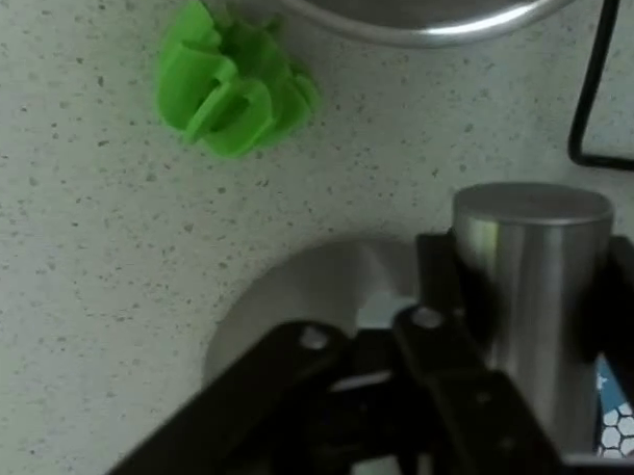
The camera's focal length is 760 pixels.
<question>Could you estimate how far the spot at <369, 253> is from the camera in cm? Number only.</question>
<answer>37.2</answer>
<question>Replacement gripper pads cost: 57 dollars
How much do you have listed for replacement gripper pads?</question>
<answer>The replacement gripper pads cost 57 dollars.</answer>
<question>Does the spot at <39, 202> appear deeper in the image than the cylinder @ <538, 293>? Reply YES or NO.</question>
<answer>YES</answer>
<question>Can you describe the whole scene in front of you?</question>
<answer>Your black gripper is closed around a silver metal cylinder over a pale, speckled surface. A bright green object with curved ridges lies toward the upper left, and part of a shiny, rounded metal item shows at the top. A thin black bent piece is at the upper right, and a bit of something blue and white with a honeycomb-like pattern is at the lower right.</answer>
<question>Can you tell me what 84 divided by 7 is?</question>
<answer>It's 12.</answer>
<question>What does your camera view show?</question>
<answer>A black gripper holds a metallic cylinder above a speckled pale surface, with a bright green ridged object nearby.</answer>
